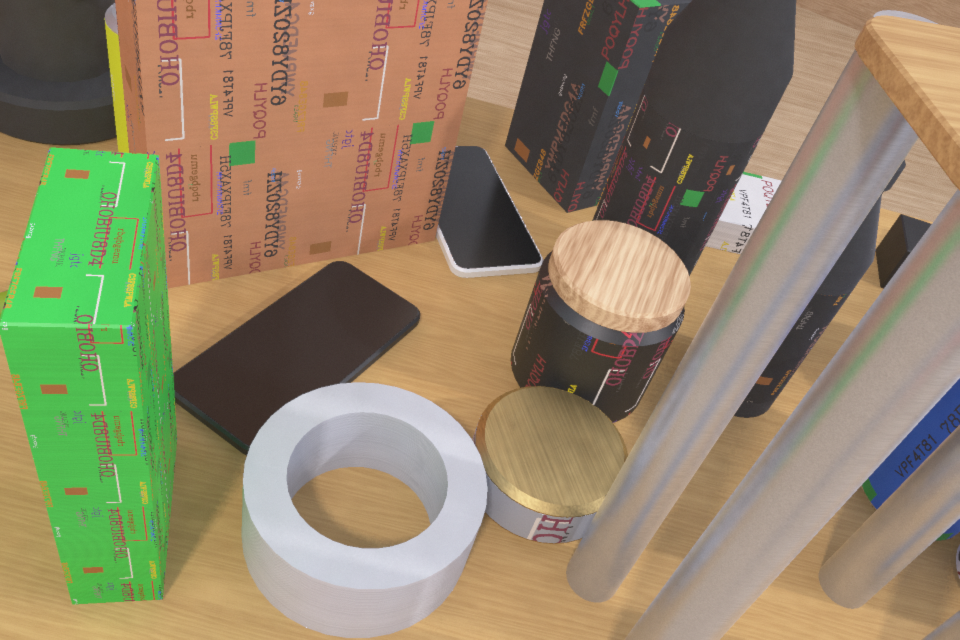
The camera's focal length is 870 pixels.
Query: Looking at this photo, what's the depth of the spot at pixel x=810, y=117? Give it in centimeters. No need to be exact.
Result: 289
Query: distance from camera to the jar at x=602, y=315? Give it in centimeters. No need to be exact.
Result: 46
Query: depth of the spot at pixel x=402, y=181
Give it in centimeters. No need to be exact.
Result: 56
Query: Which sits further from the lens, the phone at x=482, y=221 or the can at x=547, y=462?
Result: phone
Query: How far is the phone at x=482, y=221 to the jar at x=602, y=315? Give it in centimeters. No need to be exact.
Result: 19
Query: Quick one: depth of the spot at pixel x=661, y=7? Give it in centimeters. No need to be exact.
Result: 56
